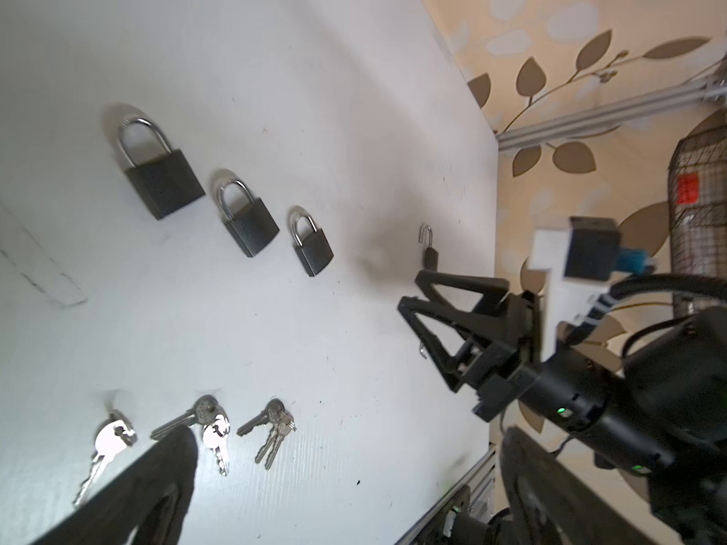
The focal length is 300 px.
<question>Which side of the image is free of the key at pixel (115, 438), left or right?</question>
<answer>right</answer>
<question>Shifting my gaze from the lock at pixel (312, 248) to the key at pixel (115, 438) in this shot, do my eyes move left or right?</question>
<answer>left</answer>
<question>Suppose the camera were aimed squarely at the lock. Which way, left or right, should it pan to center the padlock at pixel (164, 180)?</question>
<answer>left</answer>
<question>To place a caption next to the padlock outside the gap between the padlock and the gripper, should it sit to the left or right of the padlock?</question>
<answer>left</answer>
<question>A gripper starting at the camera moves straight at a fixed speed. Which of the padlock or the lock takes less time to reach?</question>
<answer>the padlock</answer>
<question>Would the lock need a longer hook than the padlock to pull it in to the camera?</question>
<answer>yes</answer>
